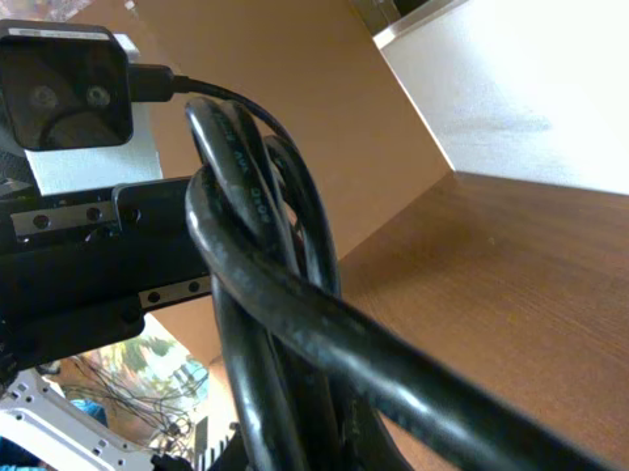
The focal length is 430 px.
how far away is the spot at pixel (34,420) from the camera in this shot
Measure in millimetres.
around 462 millimetres

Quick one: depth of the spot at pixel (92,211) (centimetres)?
around 19.1 centimetres

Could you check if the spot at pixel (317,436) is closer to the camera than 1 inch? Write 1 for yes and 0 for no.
0

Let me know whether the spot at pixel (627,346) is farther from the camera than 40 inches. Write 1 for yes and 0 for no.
0

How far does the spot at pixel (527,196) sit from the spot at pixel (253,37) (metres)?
around 0.656 metres

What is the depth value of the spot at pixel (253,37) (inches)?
around 36.2 inches

